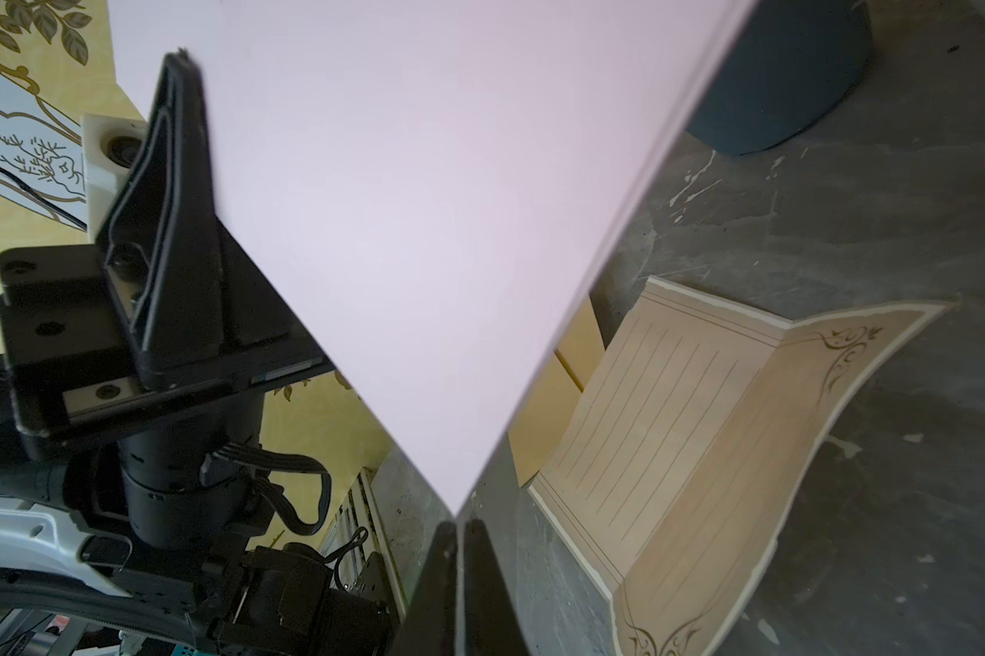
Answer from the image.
How much more forward travel do the fingers need to be level with the lined tan sheet @ x=719, y=390 in inches?
around 5.3 in

Side of the lined tan sheet @ x=719, y=390 with respect to the end effector: left or right?
right

